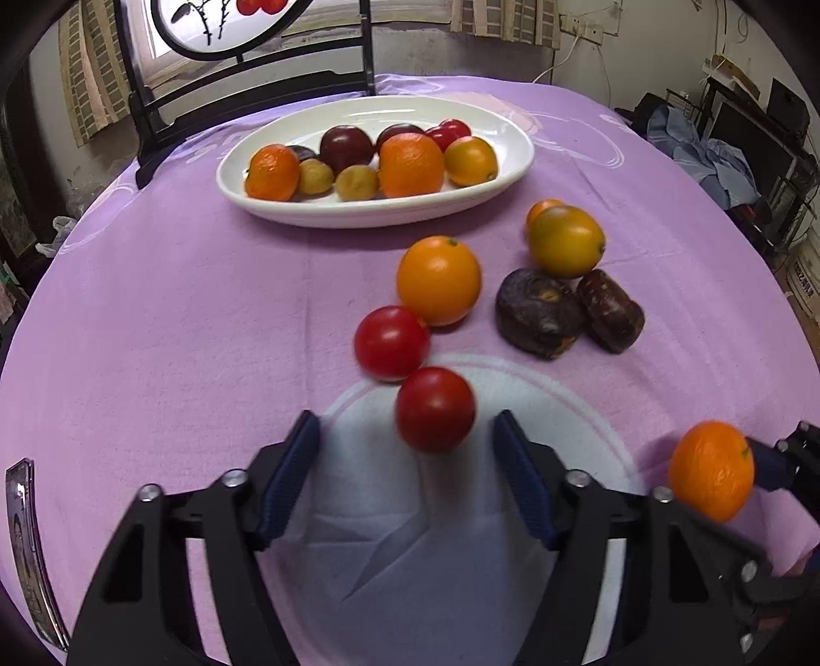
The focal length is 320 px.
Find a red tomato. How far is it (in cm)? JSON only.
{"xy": [434, 401], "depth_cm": 10.2}
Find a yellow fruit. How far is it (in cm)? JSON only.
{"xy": [568, 244], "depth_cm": 12.5}
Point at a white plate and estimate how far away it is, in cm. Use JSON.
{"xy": [303, 128], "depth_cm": 26.2}
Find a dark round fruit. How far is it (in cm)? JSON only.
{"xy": [346, 146], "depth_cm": 18.5}
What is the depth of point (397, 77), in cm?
40.5
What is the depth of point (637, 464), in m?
0.105
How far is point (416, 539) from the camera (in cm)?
9.7
